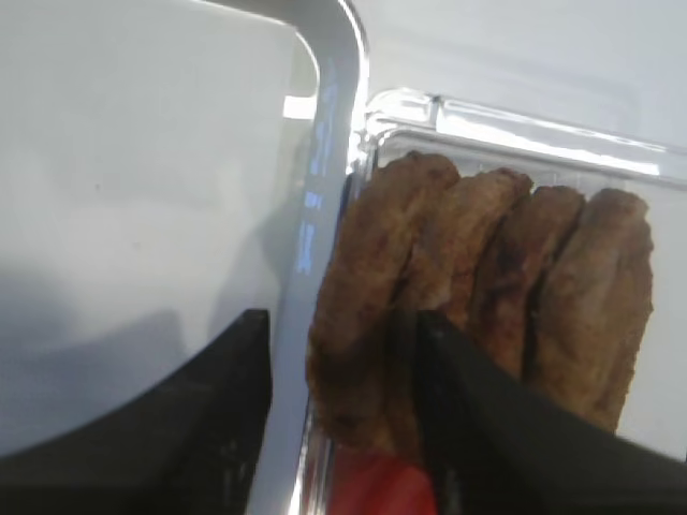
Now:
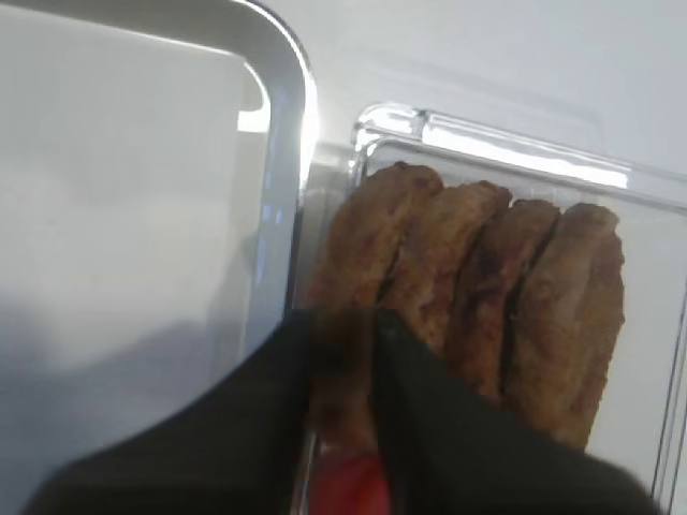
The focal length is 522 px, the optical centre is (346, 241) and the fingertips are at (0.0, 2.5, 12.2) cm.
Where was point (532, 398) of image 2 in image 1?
[556, 398]
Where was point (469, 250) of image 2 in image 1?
[487, 245]
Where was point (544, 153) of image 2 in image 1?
[569, 139]
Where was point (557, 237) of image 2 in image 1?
[582, 228]
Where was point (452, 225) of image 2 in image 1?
[469, 220]
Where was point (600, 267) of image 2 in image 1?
[628, 258]
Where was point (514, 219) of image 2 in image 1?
[536, 209]
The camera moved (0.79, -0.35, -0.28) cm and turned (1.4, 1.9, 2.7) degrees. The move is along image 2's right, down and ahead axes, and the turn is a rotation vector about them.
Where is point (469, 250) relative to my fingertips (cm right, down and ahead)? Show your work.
In image 1: (487, 245)
Lens distortion: small
With the camera's turn undone = (487, 245) rotated by (-1.4, -1.9, -2.7) degrees = (469, 251)
Shift in y = 251 - 250 = 1 px, too small to triangulate
Depth ≈ 15.0 cm
Right of the camera = (x - centre x) · depth / focal length = (469 - 346) · 15.0 / 522 = 3.5 cm
Down from the camera = (y - centre y) · depth / focal length = (250 - 241) · 15.0 / 522 = 0.3 cm
Offset = (right, down, depth) - fingertips = (3.5, 0.3, 15.0) - (0.0, 2.5, 12.2) = (3.5, -2.2, 2.8) cm
If I closed now, would that point be between the fingertips? no
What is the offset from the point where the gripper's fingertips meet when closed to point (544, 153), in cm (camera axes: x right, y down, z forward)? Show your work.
In image 1: (569, 139)
Lens distortion: small
With the camera's turn undone = (569, 139) rotated by (-1.4, -1.9, -2.7) degrees = (543, 144)
Shift in y = 144 - 153 = -9 px, too small to triangulate
Depth ≈ 21.6 cm
Right of the camera = (x - centre x) · depth / focal length = (544 - 346) · 21.6 / 522 = 8.2 cm
Down from the camera = (y - centre y) · depth / focal length = (153 - 241) · 21.6 / 522 = -3.6 cm
Offset = (right, down, depth) - fingertips = (8.2, -3.6, 21.6) - (0.0, 2.5, 12.2) = (8.2, -6.1, 9.4) cm
If I closed now, would that point be between the fingertips? no
